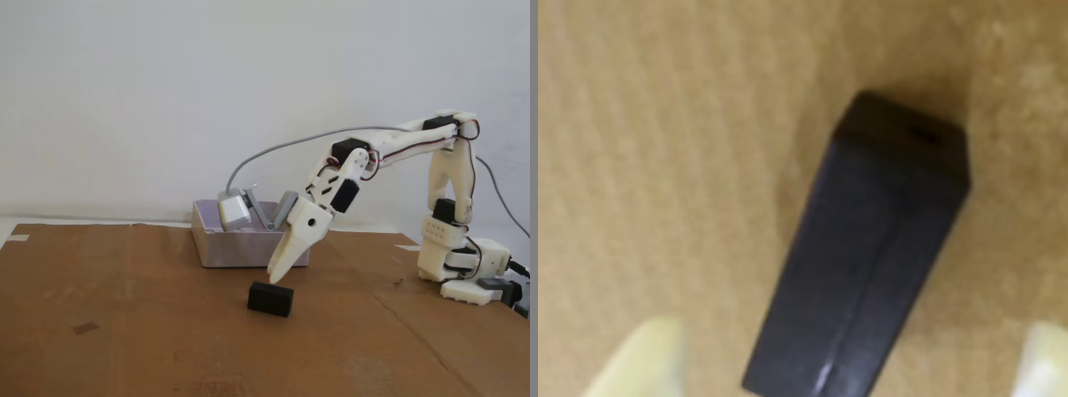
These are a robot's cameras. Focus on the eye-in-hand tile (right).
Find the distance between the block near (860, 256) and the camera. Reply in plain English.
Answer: The estimated depth of the block near (860, 256) from the camera is 122 mm.
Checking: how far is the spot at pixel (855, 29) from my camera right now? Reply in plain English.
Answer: The spot at pixel (855, 29) sits 132 mm from the camera.
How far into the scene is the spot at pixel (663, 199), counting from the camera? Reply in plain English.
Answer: The camera depth at the spot at pixel (663, 199) is 141 mm.
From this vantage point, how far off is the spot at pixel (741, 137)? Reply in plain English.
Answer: The depth of the spot at pixel (741, 137) is 137 mm.
